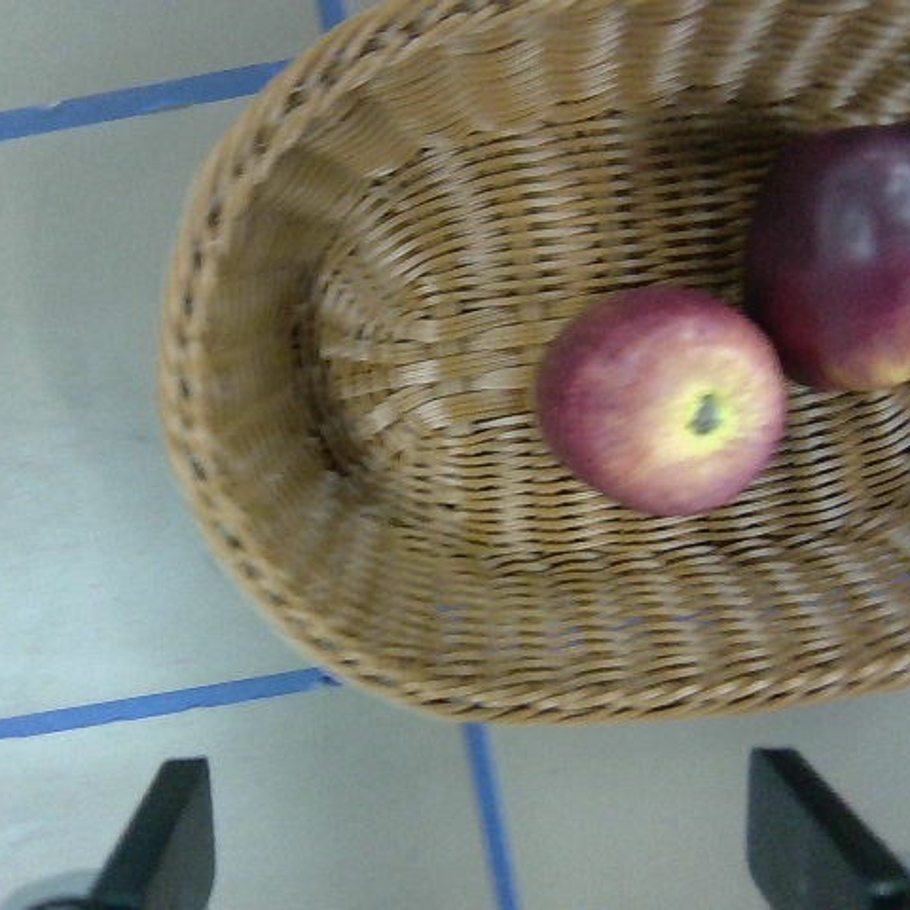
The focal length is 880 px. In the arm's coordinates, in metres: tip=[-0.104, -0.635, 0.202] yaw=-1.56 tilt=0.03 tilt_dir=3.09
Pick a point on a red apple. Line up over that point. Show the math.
Red apple: at (660, 383)
Going straight down, the gripper lands at: (442, 535)
Offset right in the picture ≈ 0.067 m
Offset up in the picture ≈ 0.061 m
Picture right, in the arm's axes = (cos(yaw), sin(yaw)) = (cos(-1.56), sin(-1.56)) = (0.011, -1.000)
Picture up, in the arm's axes = (-sin(yaw), cos(yaw)) = (1.000, 0.011)
Move = offset right × picture right + offset up × picture up = 0.067 × (0.011, -1.000) + 0.061 × (1.000, 0.011) = (0.062, -0.066) m
Goal = tip + move = (-0.104, -0.635) + (0.062, -0.066) = (-0.042, -0.701) m
Distance to move = √(0.062² + (-0.066)²) = 0.091 m
Already lined up (within 0.02 m)? 0.091 ≥ 0.02, so no
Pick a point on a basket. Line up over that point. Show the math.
Basket: at (467, 169)
Going straight down, the gripper lands at: (442, 535)
Offset right in the picture ≈ 0.012 m
Offset up in the picture ≈ 0.136 m
Picture right, in the arm's axes = (cos(yaw), sin(yaw)) = (cos(-1.56), sin(-1.56)) = (0.011, -1.000)
Picture up, in the arm's axes = (-sin(yaw), cos(yaw)) = (1.000, 0.011)
Move = offset right × picture right + offset up × picture up = 0.012 × (0.011, -1.000) + 0.136 × (1.000, 0.011) = (0.136, -0.011) m
Goal = tip + move = (-0.104, -0.635) + (0.136, -0.011) = (0.032, -0.646) m
Distance to move = √(0.136² + (-0.011)²) = 0.136 m
Already lined up (within 0.02 m)? 0.136 ≥ 0.02, so no
